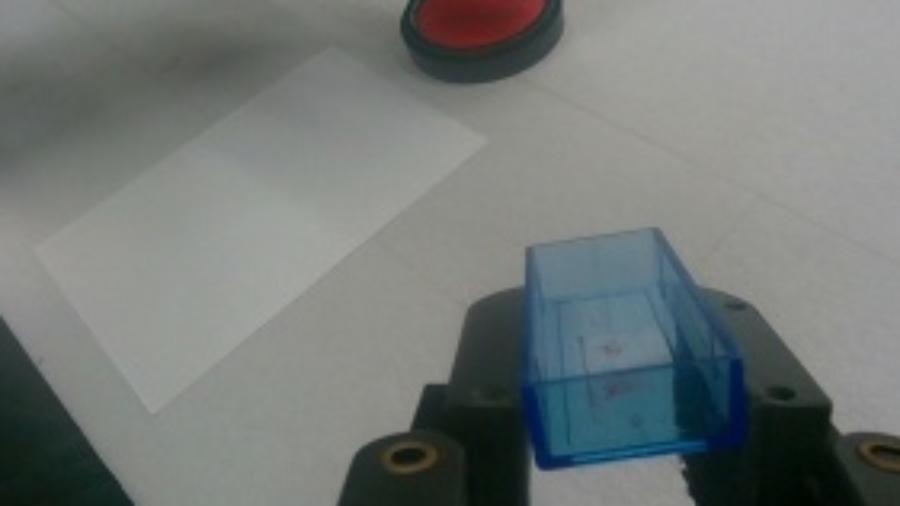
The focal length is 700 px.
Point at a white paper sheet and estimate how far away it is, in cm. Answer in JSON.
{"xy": [206, 244], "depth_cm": 25.5}
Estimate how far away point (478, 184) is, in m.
0.251
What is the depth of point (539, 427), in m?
0.078
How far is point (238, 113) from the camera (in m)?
0.295
